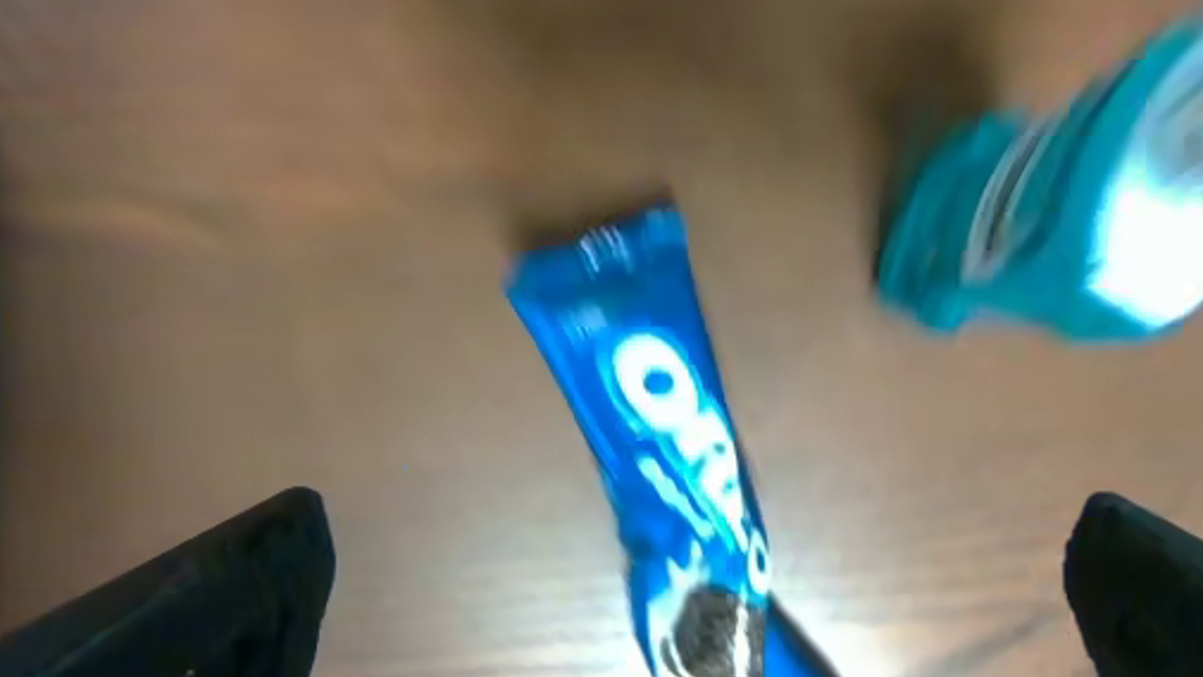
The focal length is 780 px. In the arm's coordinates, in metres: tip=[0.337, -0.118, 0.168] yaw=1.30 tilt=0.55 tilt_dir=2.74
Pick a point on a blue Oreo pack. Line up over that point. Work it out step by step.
Blue Oreo pack: pixel (601, 292)
Spot straight below the gripper: (650, 412)
Offset right in the picture ~ -0.017 m
Offset up in the picture ~ 0.038 m
Picture right, in the arm's axes = (cos(yaw), sin(yaw)) = (cos(1.30), sin(1.30)) = (0.267, 0.964)
Picture up, in the arm's axes = (-sin(yaw), cos(yaw)) = (-0.964, 0.267)
Move = offset right * picture right + offset up * picture up = -0.017 * (0.267, 0.964) + 0.038 * (-0.964, 0.267) = (-0.041, -0.006) m
New position = tip + move = (0.337, -0.118) + (-0.041, -0.006) = (0.296, -0.124) m
Distance to move = sqrt((-0.041)**2 + (-0.006)**2) = 0.041 m
Lined up before the move (within 0.02 m)? 0.041 >= 0.02, so no
